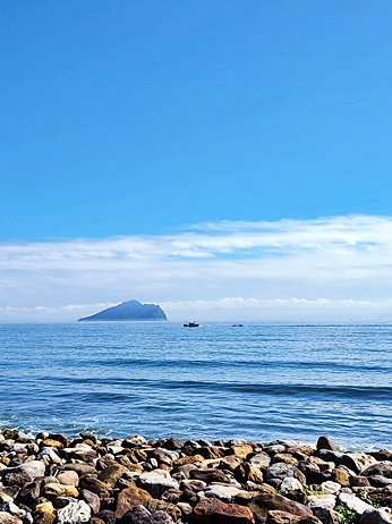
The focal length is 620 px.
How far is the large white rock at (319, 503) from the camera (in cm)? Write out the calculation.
Edge pixels: (307, 502), (336, 502)
True size ≈ 28.9 cm
Size in the image = 336 - 307 = 29 px
Depth = focal length × true size / size in the image = 620 × 28.9 / 29 = 617.9 cm
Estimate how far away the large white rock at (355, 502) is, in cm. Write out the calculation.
Edge pixels: (341, 492), (370, 510)
True size ≈ 33.6 cm
Size in the image = √((370 - 341)² + (510 - 492)²) = 34 px
Depth = focal length × true size / size in the image = 620 × 33.6 / 34 = 612.7 cm
